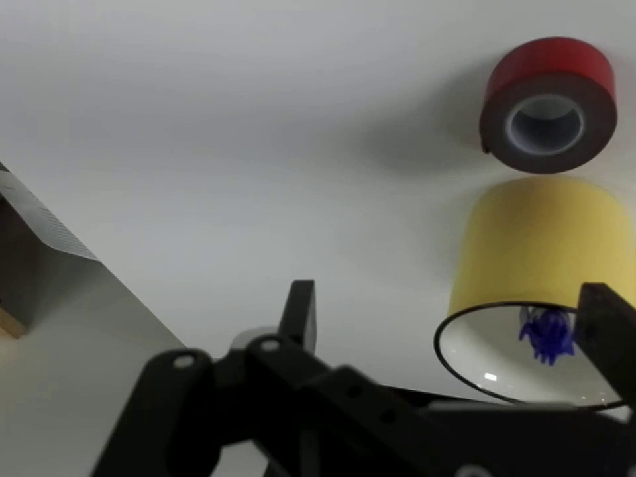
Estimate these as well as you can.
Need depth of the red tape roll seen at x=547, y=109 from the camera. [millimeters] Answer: around 213 mm
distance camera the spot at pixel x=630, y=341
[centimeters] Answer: around 12.3 cm
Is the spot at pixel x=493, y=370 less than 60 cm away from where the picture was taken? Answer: yes
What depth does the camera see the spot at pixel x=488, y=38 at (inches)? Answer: around 7.9 in
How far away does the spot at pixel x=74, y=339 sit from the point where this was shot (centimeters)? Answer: around 103.3 cm
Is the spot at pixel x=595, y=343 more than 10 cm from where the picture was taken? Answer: yes
